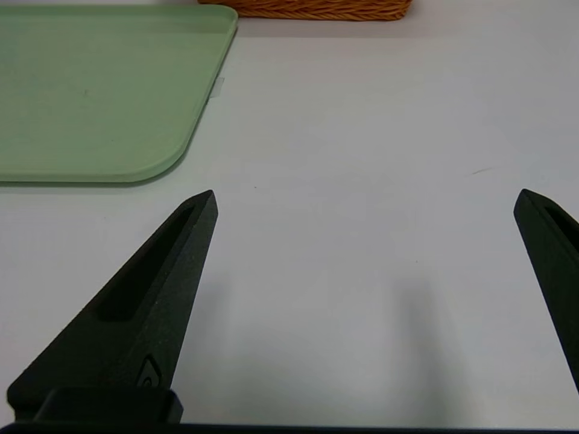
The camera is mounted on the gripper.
Kindly provide the distance between the point at [155, 85] and the tray located at [63, 90].
[A] 6.3 inches
[B] 3.0 inches
[C] 1.4 inches
B
Kindly provide the distance between the point at [171, 270] and the point at [144, 264].
0.3 inches
Kindly provide the distance between the point at [146, 146] and the point at [143, 70].
[A] 4.5 inches
[B] 9.7 inches
A
Kindly provide the distance between the point at [344, 328] and the point at [520, 342].
[A] 2.0 inches
[B] 3.1 inches
[C] 1.2 inches
B
